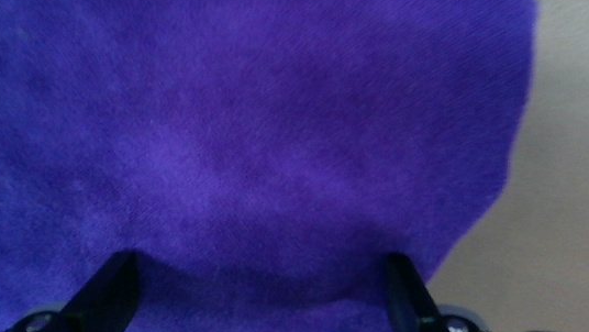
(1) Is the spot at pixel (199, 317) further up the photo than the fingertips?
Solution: No.
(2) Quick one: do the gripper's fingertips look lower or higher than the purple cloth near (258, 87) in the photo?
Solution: In the photo, the gripper's fingertips appear lower than the purple cloth near (258, 87).
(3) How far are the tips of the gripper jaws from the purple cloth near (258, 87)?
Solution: Close to 7.4cm.
